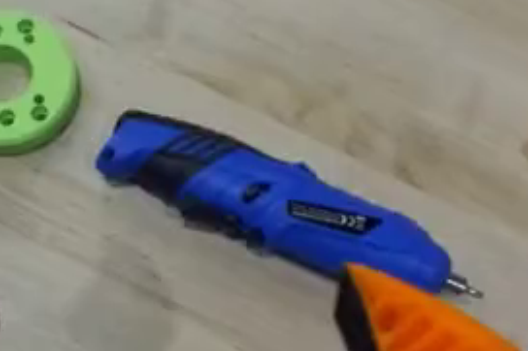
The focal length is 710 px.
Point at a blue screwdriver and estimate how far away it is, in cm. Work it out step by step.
Pixel: (245, 194)
Edge pixels: (278, 255), (310, 170)
Size in pixels = √((310 − 278)² + (255 − 170)²) = 91 px
Physical size ≈ 5.1 cm
Distance = focal length × physical size ÷ size in pixels = 710 × 5.1 ÷ 91 = 39.8 cm
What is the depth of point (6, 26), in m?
0.426
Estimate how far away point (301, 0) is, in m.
0.466
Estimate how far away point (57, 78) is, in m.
0.420
